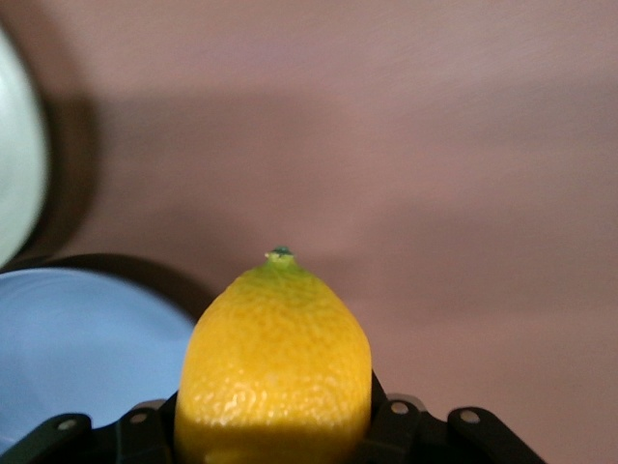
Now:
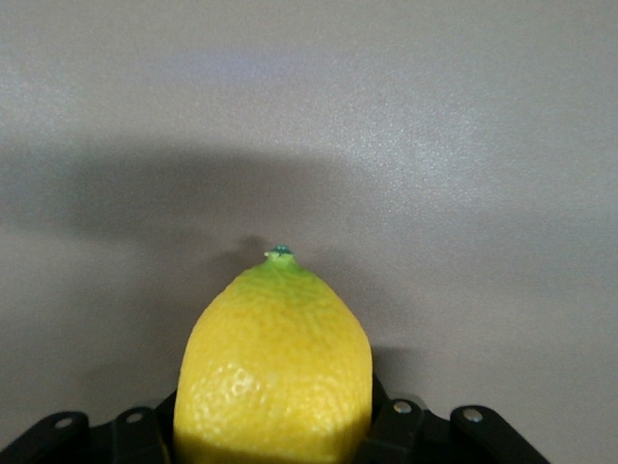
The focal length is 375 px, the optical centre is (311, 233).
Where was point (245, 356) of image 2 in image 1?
moved
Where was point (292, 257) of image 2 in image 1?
moved
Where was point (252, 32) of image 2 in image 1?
out of view
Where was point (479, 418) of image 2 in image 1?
on the gripper
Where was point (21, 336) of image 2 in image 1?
[575, 251]
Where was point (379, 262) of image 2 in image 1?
out of view
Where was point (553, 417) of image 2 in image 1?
out of view
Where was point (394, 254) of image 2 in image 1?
out of view
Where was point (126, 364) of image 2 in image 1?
out of view
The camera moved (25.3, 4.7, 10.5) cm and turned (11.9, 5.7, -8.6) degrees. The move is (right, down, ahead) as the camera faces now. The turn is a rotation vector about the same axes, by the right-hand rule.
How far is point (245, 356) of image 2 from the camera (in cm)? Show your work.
Same point in image 1: it moved, so can't triangulate
Depth ≈ 9.2 cm
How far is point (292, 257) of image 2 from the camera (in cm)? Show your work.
Same point in image 1: it moved, so can't triangulate
Depth ≈ 12.5 cm
